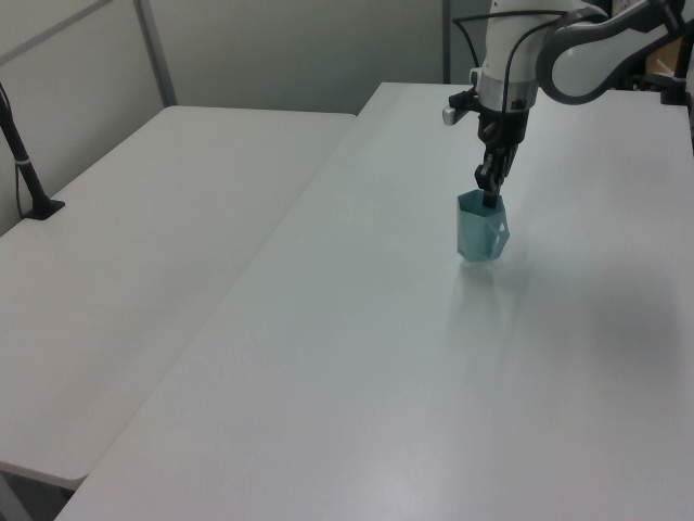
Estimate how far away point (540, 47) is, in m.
0.95
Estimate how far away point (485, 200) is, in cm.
112.8
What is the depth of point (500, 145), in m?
1.05
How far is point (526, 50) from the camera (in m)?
0.94
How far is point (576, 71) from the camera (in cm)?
85.0
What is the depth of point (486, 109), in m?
1.04
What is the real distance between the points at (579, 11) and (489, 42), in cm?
12.7
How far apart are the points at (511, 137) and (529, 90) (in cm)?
7.8
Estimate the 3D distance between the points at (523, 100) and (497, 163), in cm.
11.5
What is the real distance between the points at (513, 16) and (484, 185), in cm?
27.6
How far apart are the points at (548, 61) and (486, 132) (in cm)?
18.9
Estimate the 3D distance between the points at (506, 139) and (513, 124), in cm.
2.6
